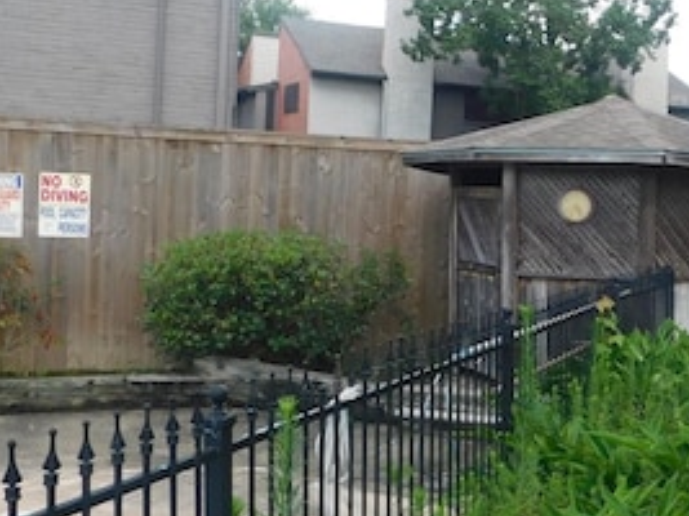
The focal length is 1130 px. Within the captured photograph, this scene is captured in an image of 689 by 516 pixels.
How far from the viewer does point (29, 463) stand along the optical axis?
8182 millimetres

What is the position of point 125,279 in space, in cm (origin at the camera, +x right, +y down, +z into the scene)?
(-202, 20, 1112)

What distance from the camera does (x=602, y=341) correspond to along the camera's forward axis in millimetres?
6888

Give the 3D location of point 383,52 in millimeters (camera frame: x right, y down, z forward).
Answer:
(1015, -5256, 29169)

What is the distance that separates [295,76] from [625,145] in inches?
886

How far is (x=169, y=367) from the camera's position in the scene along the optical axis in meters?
11.0

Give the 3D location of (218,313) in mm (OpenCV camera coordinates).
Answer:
(-1084, 485, 10316)

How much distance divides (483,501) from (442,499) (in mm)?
379

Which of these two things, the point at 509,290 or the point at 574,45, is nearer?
the point at 509,290

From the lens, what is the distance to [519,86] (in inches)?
1075

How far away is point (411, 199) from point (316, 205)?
3.15 ft

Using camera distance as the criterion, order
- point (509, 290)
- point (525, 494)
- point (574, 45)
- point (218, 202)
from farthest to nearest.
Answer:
point (574, 45)
point (218, 202)
point (509, 290)
point (525, 494)

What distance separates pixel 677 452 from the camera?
193 inches

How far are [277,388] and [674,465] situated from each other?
194 centimetres

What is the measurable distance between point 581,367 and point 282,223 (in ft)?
15.4

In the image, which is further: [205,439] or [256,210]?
[256,210]

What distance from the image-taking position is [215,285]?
33.4ft

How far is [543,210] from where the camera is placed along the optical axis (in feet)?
30.5

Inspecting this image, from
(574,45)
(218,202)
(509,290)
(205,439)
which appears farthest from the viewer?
(574,45)

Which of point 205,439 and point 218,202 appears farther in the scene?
point 218,202

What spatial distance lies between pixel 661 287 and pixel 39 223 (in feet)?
18.7

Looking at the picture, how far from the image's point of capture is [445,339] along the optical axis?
5352 mm

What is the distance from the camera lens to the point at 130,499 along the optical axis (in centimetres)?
718
